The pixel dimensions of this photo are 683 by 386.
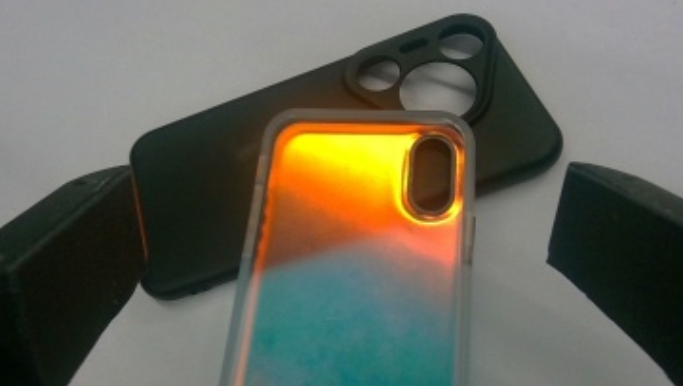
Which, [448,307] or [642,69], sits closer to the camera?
[448,307]

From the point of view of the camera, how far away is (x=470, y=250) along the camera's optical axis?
0.476 feet

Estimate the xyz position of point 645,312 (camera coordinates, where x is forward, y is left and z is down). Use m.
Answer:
(0.075, -0.052, 0.021)

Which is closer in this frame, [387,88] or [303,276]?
[303,276]

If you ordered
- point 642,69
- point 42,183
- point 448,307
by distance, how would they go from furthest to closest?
point 42,183
point 642,69
point 448,307

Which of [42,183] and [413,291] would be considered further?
[42,183]

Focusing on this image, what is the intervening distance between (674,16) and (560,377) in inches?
5.94

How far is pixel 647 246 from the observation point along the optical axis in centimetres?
7.3

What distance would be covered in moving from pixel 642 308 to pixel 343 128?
107mm

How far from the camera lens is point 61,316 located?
0.201ft

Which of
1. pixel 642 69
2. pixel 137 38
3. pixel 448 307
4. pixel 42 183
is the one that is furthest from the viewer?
pixel 137 38

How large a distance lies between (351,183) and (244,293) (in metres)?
0.055

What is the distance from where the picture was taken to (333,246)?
14.6 cm

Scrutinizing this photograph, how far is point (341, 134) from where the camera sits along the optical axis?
159 millimetres

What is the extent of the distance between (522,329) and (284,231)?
84 millimetres

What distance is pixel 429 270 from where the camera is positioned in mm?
140

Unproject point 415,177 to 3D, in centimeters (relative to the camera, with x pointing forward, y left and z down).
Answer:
(15.1, -2.6, -0.6)

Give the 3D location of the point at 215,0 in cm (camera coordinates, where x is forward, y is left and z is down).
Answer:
(22.5, 7.0, -10.7)

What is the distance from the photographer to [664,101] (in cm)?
15.8

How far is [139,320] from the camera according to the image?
0.155 meters

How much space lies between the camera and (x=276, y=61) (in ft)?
0.650

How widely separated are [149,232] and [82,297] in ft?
0.321
